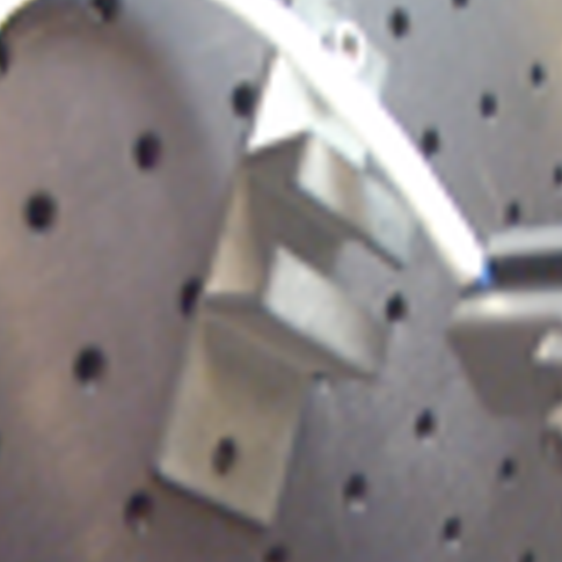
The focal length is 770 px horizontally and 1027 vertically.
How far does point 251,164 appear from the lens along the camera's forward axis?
0.159 m

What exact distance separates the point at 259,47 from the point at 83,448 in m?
0.074

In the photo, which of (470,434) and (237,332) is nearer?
(237,332)

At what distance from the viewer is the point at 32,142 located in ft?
0.456

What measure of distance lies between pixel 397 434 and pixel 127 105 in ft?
0.288

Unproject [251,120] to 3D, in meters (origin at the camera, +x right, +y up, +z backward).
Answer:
(-0.006, 0.026, -0.164)

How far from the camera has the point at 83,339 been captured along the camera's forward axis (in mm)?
144

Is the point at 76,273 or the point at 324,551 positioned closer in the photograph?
the point at 76,273

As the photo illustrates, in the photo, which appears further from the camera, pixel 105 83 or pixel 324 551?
pixel 324 551

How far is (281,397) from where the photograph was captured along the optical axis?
16.4 centimetres

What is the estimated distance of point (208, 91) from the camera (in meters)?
0.159

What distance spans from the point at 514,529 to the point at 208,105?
125mm

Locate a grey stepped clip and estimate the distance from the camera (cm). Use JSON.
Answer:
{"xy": [266, 302], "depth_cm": 13.4}

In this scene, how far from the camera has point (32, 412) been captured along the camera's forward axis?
138 millimetres

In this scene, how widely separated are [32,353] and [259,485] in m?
0.052

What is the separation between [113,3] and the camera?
152 millimetres

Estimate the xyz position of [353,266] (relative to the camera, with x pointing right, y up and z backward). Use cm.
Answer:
(1.7, 0.3, -17.8)

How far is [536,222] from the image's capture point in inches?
8.44
